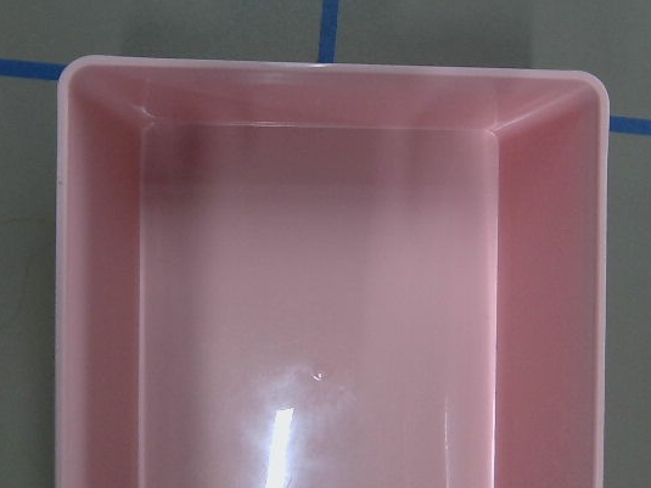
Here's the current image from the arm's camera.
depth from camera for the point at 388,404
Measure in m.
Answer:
It's about 0.358 m away.
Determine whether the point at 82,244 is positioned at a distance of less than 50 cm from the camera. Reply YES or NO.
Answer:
YES
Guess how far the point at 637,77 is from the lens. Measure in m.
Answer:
About 0.364 m from the camera.
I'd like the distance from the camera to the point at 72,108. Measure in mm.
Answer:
Somewhere near 243 mm.
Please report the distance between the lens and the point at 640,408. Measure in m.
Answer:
Roughly 0.375 m.
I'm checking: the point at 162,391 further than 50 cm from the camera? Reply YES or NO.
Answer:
NO
